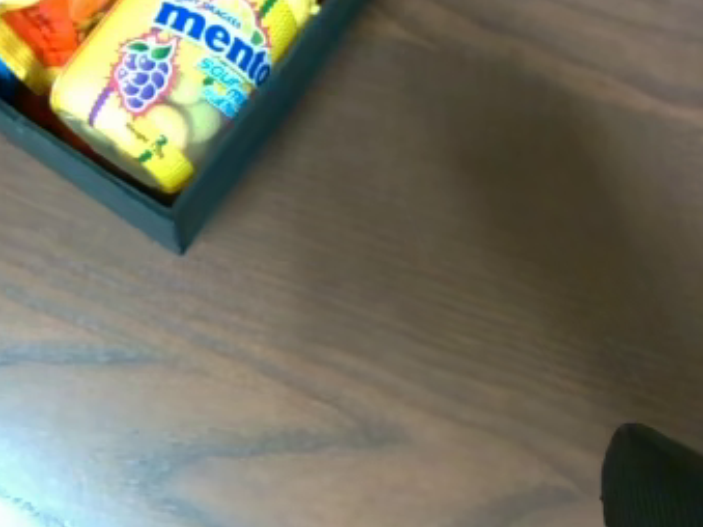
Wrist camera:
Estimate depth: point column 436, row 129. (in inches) Roughly 12.8in from the viewpoint.
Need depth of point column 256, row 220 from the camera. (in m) Maybe 0.298m.
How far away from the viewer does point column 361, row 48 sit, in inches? The camera is 12.7in from point column 361, row 48.
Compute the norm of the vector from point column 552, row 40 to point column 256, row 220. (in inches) 7.0in
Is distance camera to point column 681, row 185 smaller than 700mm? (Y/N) Y
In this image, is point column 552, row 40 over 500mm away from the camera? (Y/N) N
